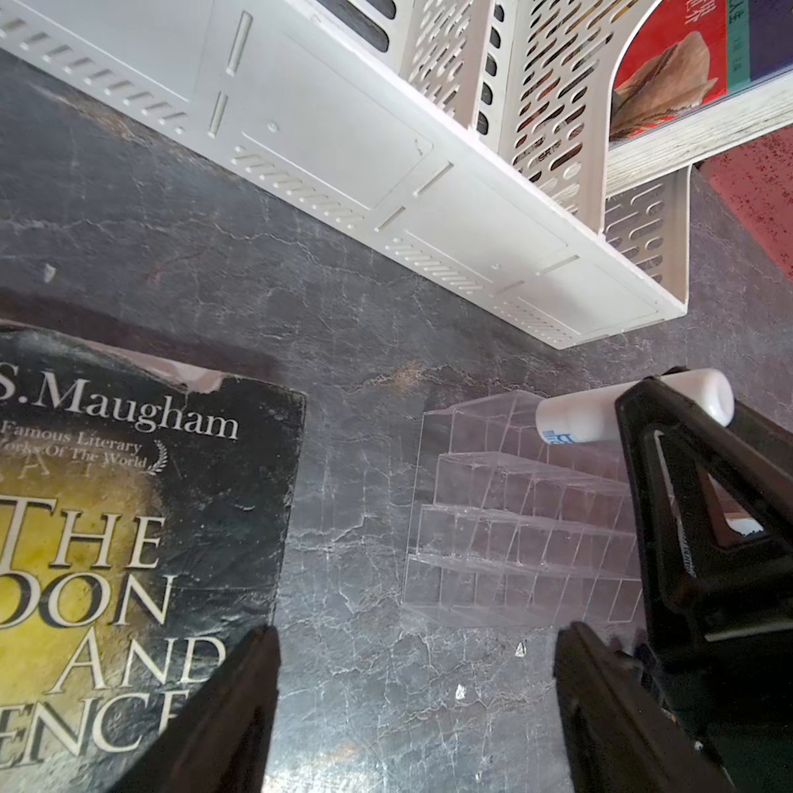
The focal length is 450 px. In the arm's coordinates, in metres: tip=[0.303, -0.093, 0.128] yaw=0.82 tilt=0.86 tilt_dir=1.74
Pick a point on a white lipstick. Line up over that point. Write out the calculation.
White lipstick: pixel (582, 415)
Going straight down, the gripper lands at: (276, 571)
Gap right in the image ≈ 0.090 m
Gap up in the image ≈ 0.054 m
Image right, in the arm's axes = (cos(yaw), sin(yaw)) = (cos(0.82), sin(0.82)) = (0.682, 0.731)
Image up, in the arm's axes = (-sin(yaw), cos(yaw)) = (-0.731, 0.682)
Move = gap right × image right + gap up × image up = 0.090 × (0.682, 0.731) + 0.054 × (-0.731, 0.682) = (0.022, 0.103) m
Goal = tip + move = (0.303, -0.093) + (0.022, 0.103) = (0.325, 0.010) m
Distance to move = √(0.022² + 0.103²) = 0.105 m
Already lined up (within 0.02 m)? 0.105 ≥ 0.02, so no
